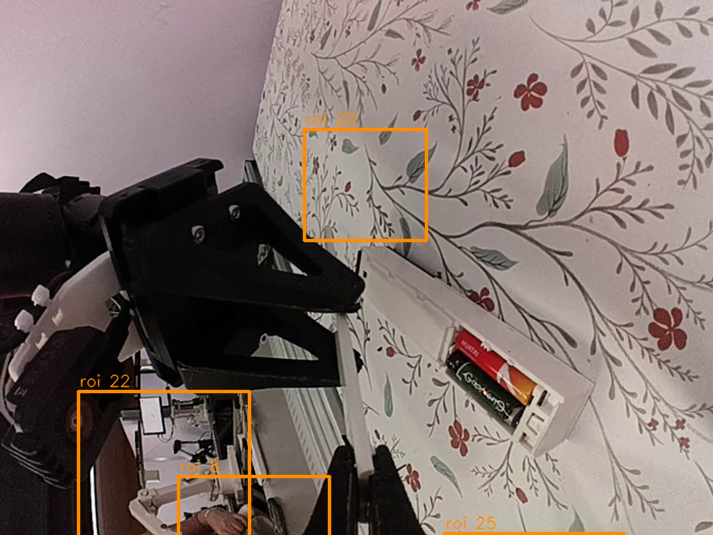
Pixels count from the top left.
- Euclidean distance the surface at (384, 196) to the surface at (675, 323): 19 cm
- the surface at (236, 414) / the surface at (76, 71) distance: 83 cm
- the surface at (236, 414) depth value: 85 cm
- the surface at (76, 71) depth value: 49 cm
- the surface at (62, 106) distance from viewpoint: 52 cm
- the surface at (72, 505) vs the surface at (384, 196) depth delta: 264 cm
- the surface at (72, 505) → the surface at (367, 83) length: 509 cm
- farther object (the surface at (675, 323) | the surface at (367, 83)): the surface at (367, 83)
